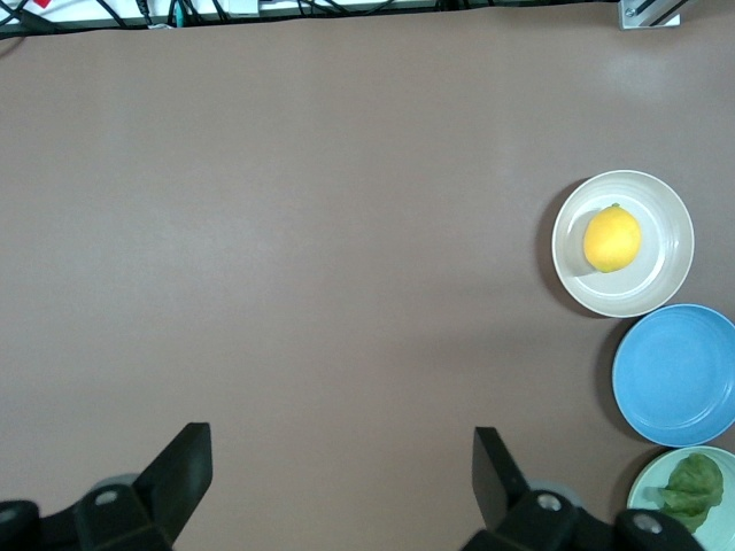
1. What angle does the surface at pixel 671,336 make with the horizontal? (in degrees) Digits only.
2
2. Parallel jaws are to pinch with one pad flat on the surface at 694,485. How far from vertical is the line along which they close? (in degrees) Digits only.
28
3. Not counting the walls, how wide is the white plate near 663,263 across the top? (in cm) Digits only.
18.2
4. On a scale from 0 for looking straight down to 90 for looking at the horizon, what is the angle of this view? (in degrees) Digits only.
3
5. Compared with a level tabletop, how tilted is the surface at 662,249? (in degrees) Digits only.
12
